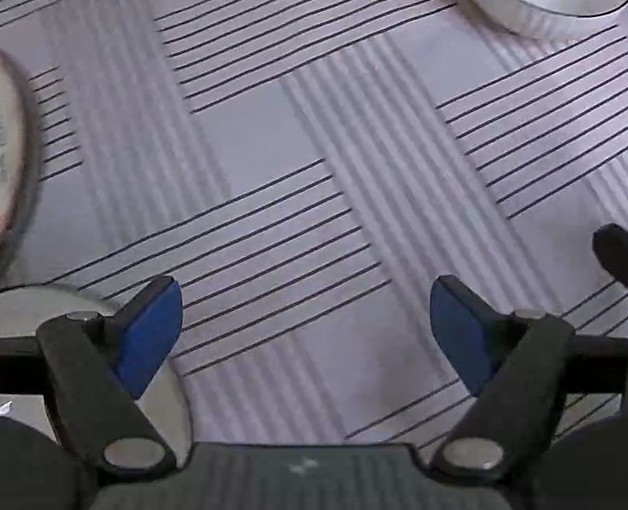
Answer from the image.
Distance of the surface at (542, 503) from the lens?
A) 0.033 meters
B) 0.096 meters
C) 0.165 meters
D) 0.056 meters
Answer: D
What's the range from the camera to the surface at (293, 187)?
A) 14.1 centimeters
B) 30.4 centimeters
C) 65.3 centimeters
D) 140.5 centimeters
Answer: B
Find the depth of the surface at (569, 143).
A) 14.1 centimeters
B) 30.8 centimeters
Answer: B
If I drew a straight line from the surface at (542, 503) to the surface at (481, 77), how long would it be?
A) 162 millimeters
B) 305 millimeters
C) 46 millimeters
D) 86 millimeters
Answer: B
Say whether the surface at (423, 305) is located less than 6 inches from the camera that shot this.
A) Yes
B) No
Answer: B
